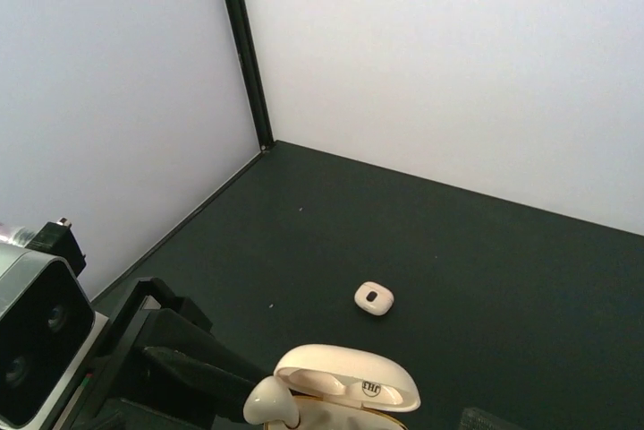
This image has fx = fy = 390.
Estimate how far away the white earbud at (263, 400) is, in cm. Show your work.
True size: about 1.9 cm
Opposite edges: (246, 399), (295, 402)
Size in pixels = sqrt((295 - 246)^2 + (402 - 399)^2) = 49 px
Distance from the camera = focal length * true size / size in pixels = 390 * 1.9 / 49 = 15.1 cm
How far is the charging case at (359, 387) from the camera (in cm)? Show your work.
True size: about 4.7 cm
Opposite edges: (289, 387), (416, 387)
Size in pixels = 416 - 289 = 127 px
Distance from the camera = focal length * true size / size in pixels = 390 * 4.7 / 127 = 14.4 cm
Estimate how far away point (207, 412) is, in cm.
16.0
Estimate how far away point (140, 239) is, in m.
0.787
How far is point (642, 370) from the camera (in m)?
0.461
